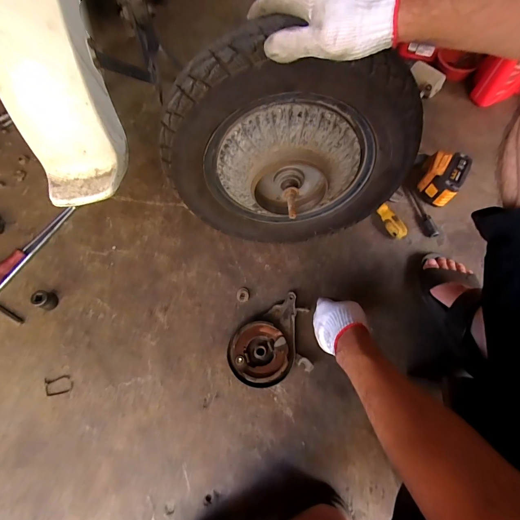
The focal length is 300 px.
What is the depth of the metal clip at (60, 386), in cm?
54.8
